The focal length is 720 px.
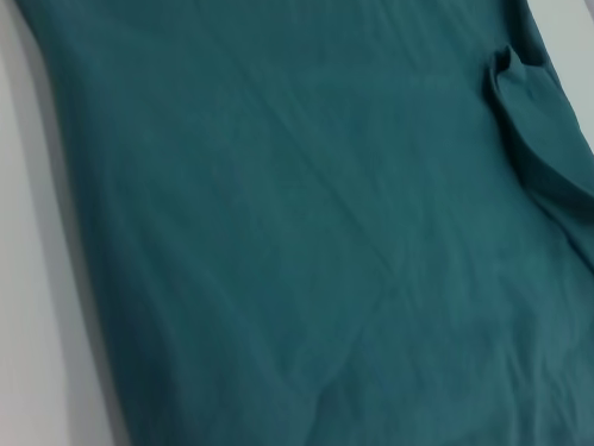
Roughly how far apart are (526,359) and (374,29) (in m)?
0.190

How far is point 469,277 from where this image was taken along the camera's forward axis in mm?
361

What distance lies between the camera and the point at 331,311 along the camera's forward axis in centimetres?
26.9

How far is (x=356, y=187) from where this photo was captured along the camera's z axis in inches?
12.52

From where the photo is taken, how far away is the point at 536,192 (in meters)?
0.462

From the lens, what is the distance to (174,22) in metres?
0.268

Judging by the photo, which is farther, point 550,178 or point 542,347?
point 550,178

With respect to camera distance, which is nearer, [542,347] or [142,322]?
[142,322]

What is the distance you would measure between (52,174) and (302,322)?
0.099m

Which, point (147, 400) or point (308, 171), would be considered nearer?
point (147, 400)

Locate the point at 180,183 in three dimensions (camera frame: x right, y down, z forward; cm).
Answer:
(-3.8, -1.3, 23.4)

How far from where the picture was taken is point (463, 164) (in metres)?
0.407

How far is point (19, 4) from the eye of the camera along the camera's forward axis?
8.80 inches

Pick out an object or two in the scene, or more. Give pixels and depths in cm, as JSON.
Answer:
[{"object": "shirt", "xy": [319, 236], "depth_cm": 28.3}]

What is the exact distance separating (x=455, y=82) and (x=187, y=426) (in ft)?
1.006

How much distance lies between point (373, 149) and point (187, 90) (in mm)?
113

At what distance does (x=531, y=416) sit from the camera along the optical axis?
1.146 feet

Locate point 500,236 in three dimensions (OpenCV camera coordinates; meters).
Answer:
(0.112, 0.007, 0.406)
